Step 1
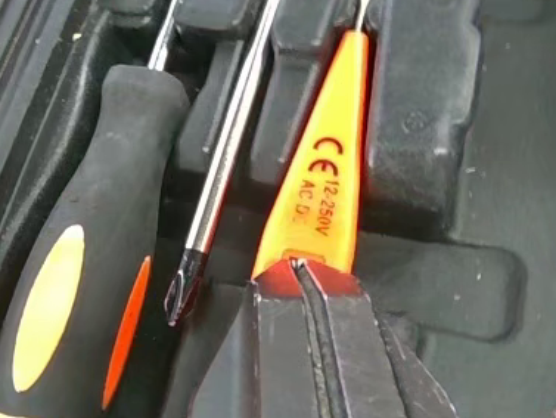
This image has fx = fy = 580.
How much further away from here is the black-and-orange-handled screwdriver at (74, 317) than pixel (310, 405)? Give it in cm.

4.0

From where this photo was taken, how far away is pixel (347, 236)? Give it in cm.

10.5

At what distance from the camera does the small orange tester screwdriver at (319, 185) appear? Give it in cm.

10.9

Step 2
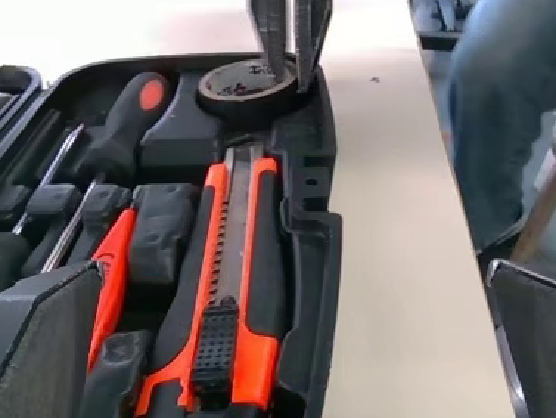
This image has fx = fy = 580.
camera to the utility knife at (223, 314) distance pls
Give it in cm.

17.6

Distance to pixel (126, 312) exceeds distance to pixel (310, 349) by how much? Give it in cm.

3.3

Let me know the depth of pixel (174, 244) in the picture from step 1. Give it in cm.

12.2

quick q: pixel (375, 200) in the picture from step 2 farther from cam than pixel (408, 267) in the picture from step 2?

Yes

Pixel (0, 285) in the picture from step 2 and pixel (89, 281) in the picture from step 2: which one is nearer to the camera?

pixel (89, 281) in the picture from step 2

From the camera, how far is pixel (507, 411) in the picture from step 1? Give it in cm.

10.0

